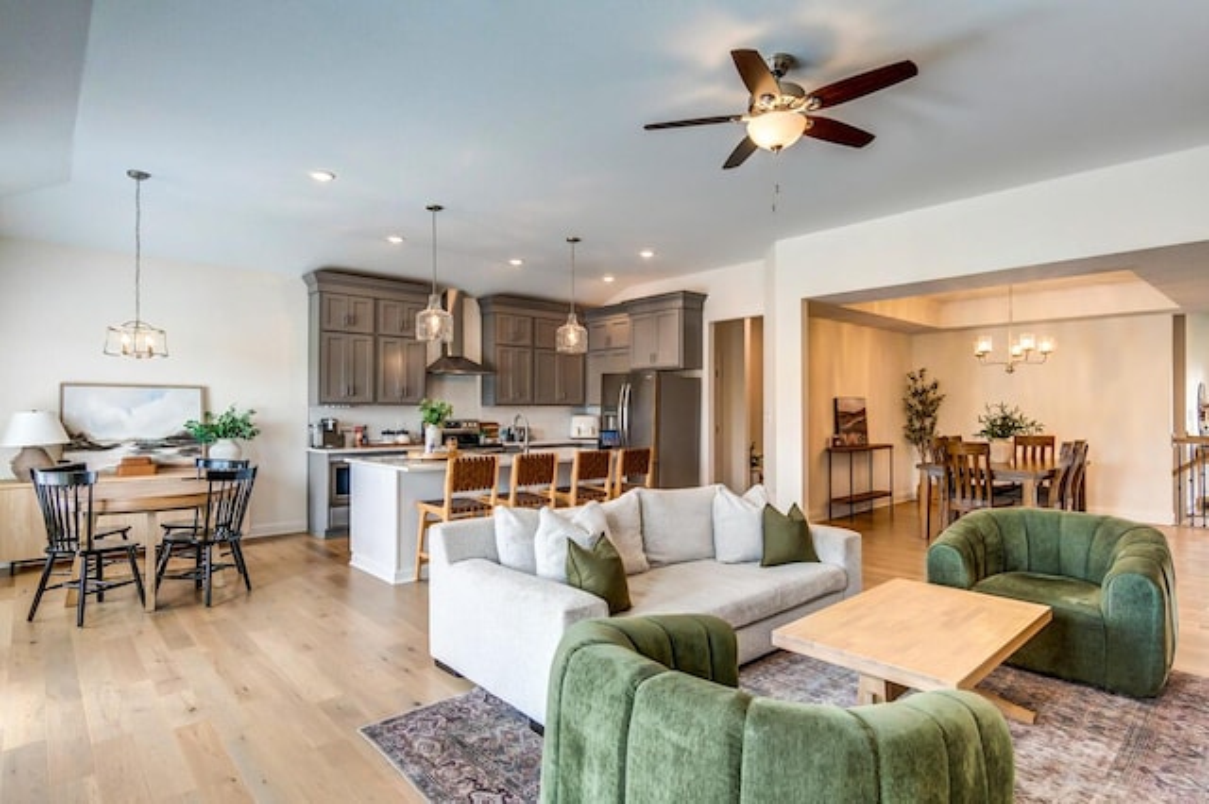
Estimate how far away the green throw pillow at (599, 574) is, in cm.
284.5
